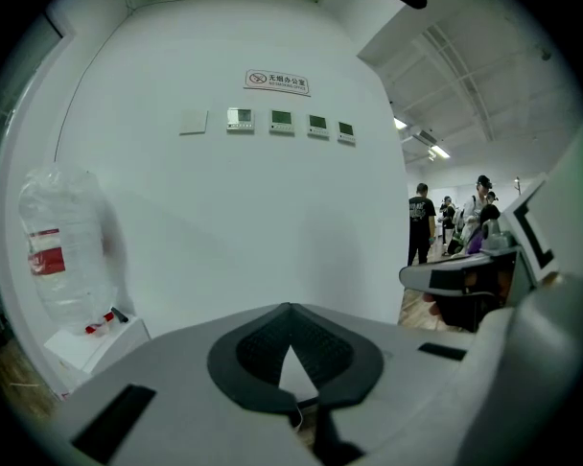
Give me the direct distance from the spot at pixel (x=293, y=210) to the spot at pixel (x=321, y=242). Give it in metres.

0.148 m

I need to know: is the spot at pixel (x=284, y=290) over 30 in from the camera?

No

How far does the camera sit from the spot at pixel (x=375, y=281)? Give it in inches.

The depth is 23.3 in.

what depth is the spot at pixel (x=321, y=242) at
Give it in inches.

Around 19.6 in.

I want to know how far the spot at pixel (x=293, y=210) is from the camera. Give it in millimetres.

It's roughly 464 mm from the lens.

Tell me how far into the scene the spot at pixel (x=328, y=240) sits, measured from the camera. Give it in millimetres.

I'd estimate 506 mm.

